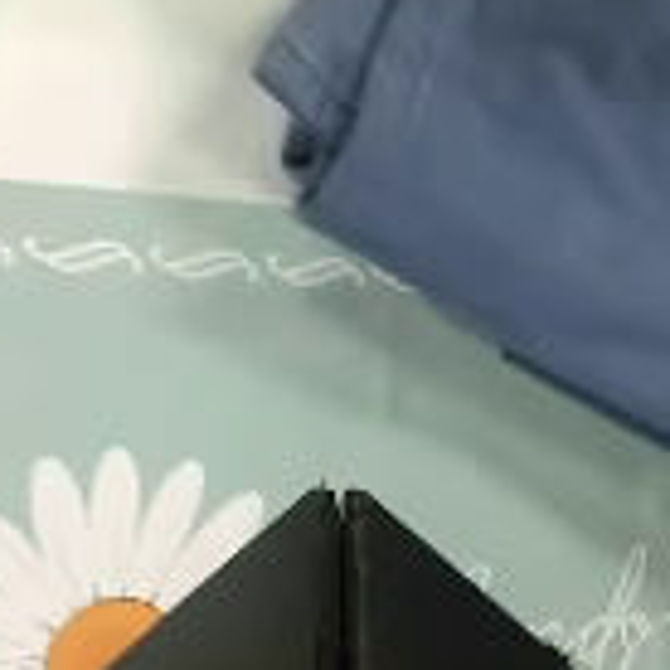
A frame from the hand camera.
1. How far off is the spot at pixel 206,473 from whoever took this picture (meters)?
~0.330m
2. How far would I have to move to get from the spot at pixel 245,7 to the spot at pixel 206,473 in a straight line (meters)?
~0.133m
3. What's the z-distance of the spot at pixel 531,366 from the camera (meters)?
~0.376m
